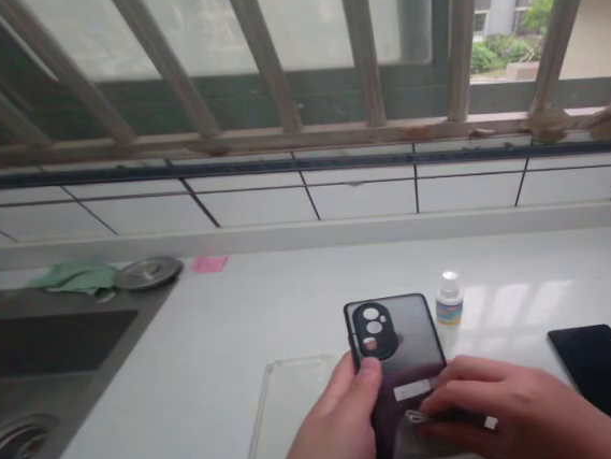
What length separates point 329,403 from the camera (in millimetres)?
239

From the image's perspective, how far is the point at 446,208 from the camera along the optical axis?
48.1 cm

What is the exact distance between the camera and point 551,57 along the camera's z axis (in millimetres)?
332

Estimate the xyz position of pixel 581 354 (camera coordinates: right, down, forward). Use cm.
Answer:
(28.0, 17.2, 27.7)

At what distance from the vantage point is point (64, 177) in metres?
0.550

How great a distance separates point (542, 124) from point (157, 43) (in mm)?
416

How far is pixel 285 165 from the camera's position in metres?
0.477

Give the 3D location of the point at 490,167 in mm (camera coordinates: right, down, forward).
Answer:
(242, -113, 419)

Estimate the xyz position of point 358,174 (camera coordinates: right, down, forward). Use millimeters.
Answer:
(73, -96, 467)

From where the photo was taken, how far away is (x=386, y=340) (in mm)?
275

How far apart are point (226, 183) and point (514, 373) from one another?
17.60 inches

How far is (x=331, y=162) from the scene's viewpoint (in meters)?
0.457

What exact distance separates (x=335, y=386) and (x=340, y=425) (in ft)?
0.151

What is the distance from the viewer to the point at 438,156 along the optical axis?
1.392 ft

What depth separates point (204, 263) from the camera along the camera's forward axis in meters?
0.589
